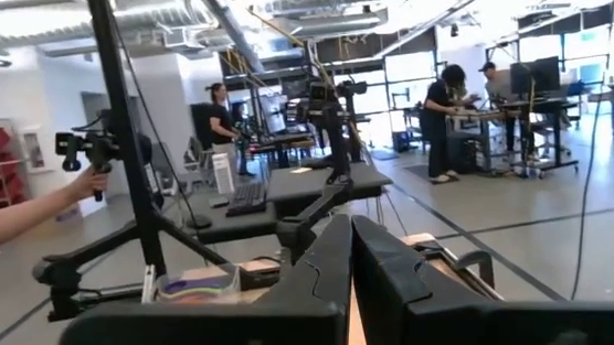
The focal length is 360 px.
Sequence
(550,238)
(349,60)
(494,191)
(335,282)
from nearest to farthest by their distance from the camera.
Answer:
(335,282)
(550,238)
(494,191)
(349,60)

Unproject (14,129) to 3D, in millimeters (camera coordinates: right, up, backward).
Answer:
(-4046, 598, -5058)

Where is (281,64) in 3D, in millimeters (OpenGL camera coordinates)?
(-435, 1836, -6074)

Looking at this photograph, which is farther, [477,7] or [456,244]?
[477,7]

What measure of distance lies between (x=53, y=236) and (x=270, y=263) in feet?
16.751

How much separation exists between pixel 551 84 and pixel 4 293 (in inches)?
259.94

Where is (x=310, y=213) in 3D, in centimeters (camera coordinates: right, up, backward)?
(1.2, -11.3, -99.2)

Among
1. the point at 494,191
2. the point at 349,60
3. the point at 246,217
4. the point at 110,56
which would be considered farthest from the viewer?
the point at 349,60

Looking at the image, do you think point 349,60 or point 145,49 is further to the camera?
point 349,60

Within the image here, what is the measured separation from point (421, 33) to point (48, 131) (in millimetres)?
5970

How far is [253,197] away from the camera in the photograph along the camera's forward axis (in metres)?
1.547

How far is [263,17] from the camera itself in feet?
17.105

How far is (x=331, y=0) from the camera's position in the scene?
16.511ft

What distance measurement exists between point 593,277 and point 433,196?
230.1 centimetres

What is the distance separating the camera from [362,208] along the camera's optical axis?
4.175 meters

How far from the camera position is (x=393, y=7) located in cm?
569.0

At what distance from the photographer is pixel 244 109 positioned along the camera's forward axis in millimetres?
5930

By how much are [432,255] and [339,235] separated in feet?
3.114

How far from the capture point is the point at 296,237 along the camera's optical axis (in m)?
0.937

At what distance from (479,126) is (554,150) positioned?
1.069 metres

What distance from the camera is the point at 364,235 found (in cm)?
8.8

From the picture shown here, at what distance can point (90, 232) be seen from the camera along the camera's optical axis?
4772 millimetres

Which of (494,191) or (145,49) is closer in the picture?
(494,191)
